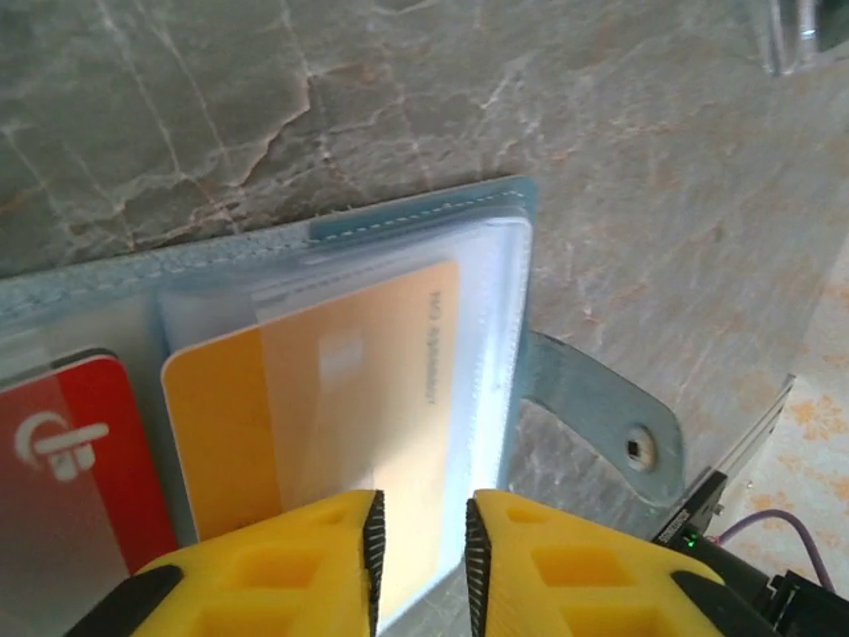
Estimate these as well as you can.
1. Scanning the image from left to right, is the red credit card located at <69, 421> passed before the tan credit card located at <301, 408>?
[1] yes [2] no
1
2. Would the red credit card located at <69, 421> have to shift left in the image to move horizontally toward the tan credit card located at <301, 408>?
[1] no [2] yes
1
